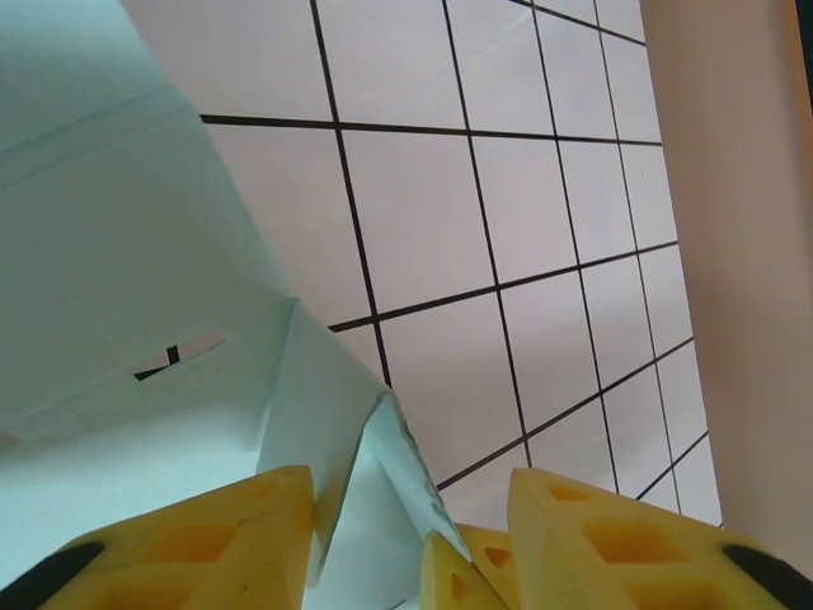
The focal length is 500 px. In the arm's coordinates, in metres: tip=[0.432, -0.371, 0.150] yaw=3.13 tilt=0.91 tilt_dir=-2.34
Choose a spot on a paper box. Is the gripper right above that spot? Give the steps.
Paper box: at (114, 280)
Spot straight below the gripper: (196, 438)
Gap right in the image ≈ -0.031 m
Gap up in the image ≈ 0.054 m
Image right, in the arm's axes = (cos(yaw), sin(yaw)) = (cos(3.13), sin(3.13)) = (-1.000, 0.012)
Image up, in the arm's axes = (-sin(yaw), cos(yaw)) = (-0.012, -1.000)
Move = gap right · image right + gap up · image up = -0.031 · (-1.000, 0.012) + 0.054 · (-0.012, -1.000) = (0.030, -0.054) m
New position = tip + move = (0.432, -0.371) + (0.030, -0.054) = (0.462, -0.425) m
Length of the move = √(0.030² + (-0.054)²) = 0.062 m
Lined up (within 0.02 m)? 0.062 ≥ 0.02, so no
